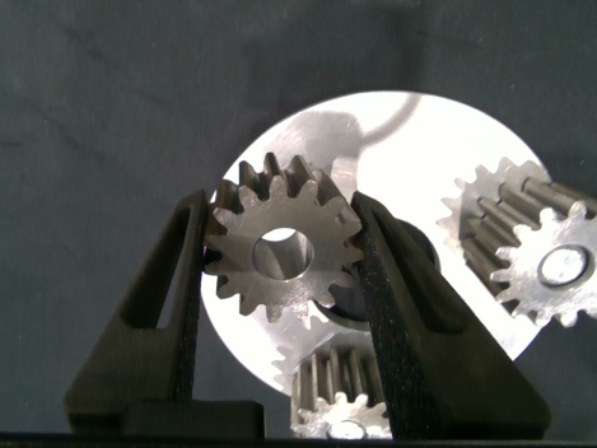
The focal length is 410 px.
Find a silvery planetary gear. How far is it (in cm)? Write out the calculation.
Location: (281, 274)
Edges: (267, 314), (305, 161)
Size in the image = √((305 - 267)² + (314 - 161)²) = 158 px
True size ≈ 4.4 cm
Distance = focal length × true size / size in the image = 410 × 4.4 / 158 = 11.4 cm
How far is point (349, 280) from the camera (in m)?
0.112
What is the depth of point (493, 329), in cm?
16.2
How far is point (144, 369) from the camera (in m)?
0.070
